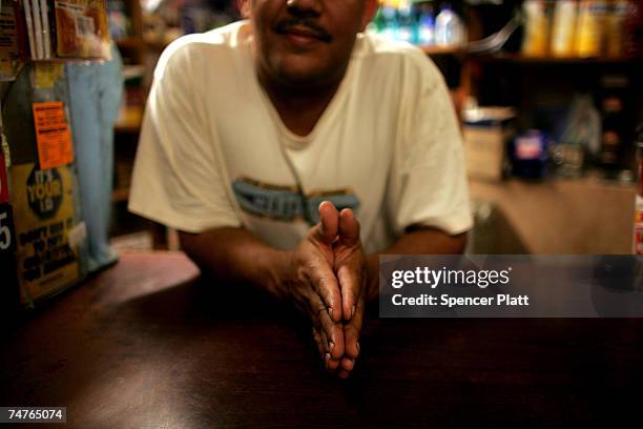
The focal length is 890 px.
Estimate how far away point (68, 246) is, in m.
1.338
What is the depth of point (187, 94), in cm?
148.7
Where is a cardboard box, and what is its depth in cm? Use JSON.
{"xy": [488, 141], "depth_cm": 306.6}
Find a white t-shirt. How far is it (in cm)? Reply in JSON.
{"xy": [265, 160], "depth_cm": 149.4}
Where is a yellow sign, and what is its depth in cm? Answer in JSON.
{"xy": [43, 229], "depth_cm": 128.2}
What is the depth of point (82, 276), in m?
1.372
